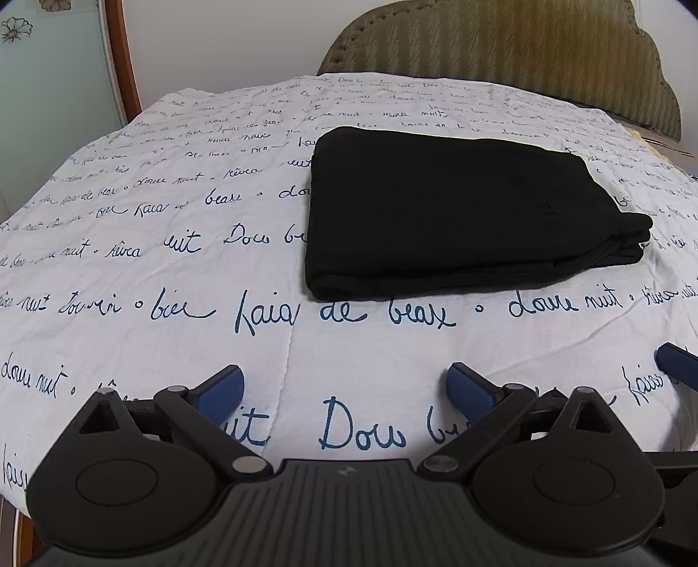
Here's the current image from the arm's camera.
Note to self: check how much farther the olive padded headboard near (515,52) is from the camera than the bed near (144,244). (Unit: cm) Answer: 71.4
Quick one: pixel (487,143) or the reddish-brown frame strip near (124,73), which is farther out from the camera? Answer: reddish-brown frame strip near (124,73)
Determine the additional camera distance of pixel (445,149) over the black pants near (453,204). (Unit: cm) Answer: 6.0
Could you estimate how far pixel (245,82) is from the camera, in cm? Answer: 101.7
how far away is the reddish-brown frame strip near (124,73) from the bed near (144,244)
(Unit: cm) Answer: 130.6
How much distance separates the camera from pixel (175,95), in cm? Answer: 65.8
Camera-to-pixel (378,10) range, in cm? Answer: 83.3
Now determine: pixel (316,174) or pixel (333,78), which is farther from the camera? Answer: pixel (333,78)
